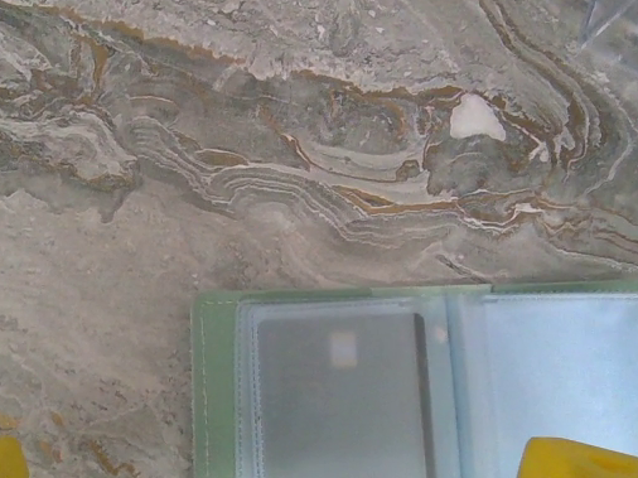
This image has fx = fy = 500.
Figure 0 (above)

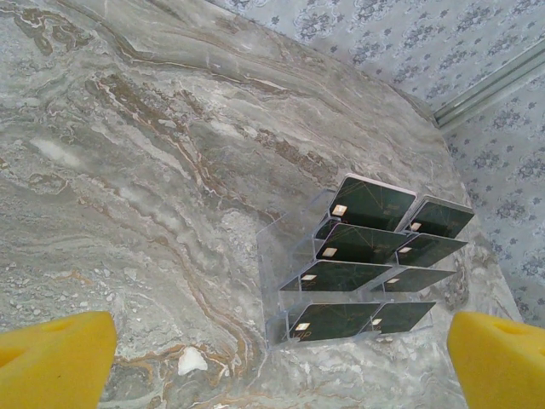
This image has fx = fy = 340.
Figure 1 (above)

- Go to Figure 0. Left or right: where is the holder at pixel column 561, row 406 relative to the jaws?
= right
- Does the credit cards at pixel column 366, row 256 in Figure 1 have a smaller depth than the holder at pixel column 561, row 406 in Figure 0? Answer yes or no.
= no
